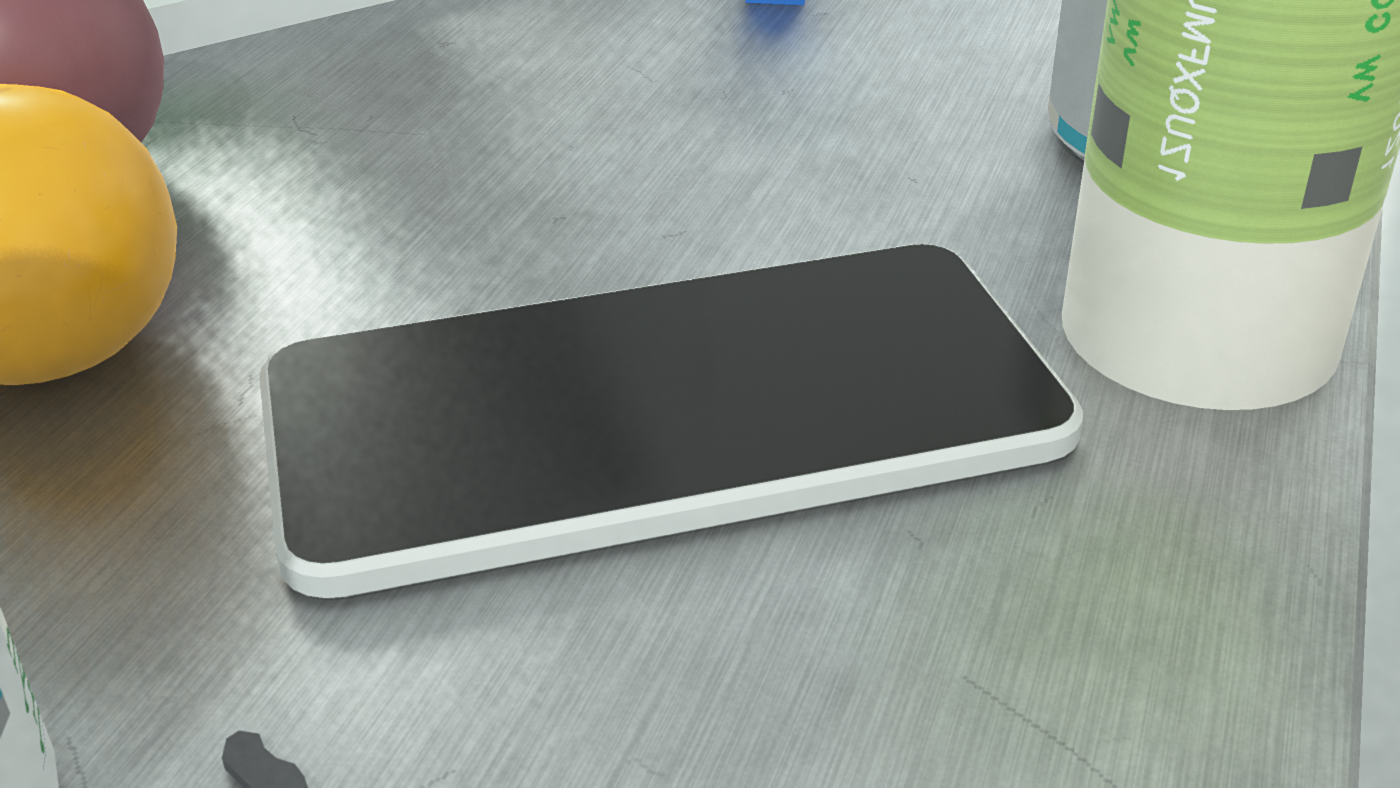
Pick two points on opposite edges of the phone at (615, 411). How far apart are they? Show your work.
Physical size ≈ 15.8 cm
Opposite edges: (269, 478), (1024, 334)
Size in pixels = √((1024 − 269)² + (478 − 334)²) = 769 px
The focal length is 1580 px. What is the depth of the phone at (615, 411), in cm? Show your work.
Distance from the camera = focal length × physical size ÷ size in pixels = 1580 × 15.8 ÷ 769 = 32.5 cm
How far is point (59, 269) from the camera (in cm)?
30.8
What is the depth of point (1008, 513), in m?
0.302
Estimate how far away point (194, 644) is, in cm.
27.6
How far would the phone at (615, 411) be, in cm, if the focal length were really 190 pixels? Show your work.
Distance from the camera = focal length × physical size ÷ size in pixels = 190 × 15.8 ÷ 769 = 3.9 cm
